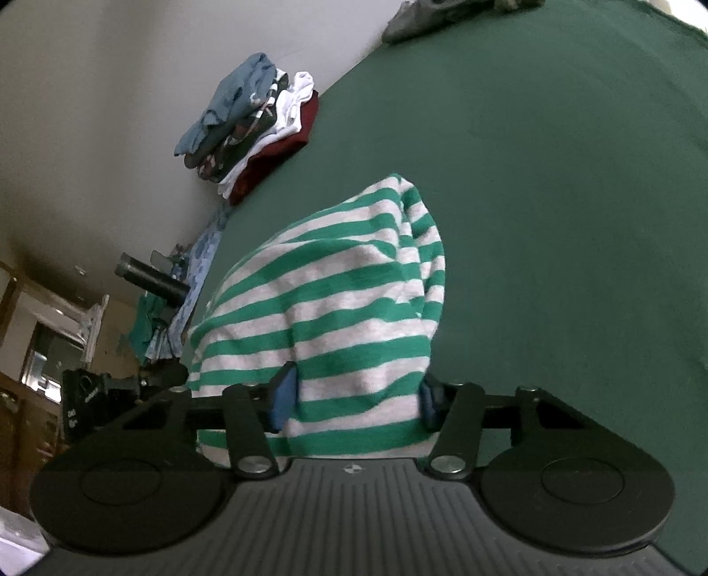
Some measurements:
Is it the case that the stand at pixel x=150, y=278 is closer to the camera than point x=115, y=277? Yes.
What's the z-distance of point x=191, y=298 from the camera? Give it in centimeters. The camera is 73.3 cm from point x=191, y=298.
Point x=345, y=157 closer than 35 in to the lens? Yes.
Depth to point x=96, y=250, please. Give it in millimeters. 1256 mm.
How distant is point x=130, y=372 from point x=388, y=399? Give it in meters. Somewhere around 1.512 m.
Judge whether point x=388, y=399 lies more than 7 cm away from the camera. Yes.
